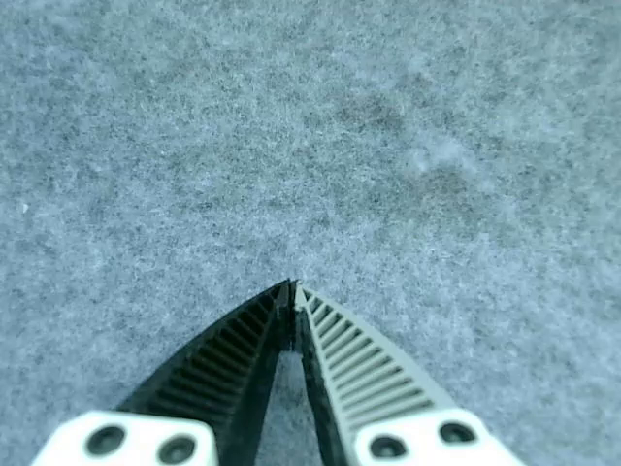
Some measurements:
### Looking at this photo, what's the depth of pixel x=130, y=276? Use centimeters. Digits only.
14.5

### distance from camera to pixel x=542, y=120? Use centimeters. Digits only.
13.4

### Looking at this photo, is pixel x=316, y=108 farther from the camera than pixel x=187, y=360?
Yes.

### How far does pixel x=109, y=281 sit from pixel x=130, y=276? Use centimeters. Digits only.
0.7

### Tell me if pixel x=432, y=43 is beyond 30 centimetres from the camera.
No.

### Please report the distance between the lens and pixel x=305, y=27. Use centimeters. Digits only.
14.1

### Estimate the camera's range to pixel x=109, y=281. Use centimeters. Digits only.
14.5

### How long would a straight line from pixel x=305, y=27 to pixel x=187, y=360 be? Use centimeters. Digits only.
10.7

